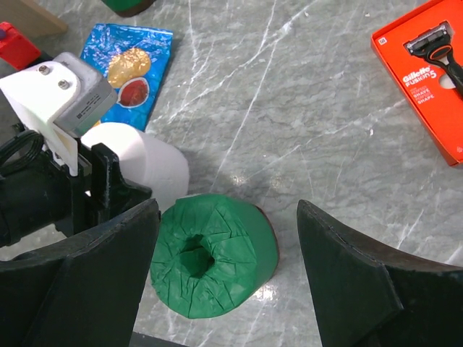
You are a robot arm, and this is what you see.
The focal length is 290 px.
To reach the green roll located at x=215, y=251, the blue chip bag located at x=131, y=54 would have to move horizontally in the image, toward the right.
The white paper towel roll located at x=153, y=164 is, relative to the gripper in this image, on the left.
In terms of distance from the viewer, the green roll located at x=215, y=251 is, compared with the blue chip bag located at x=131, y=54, closer.
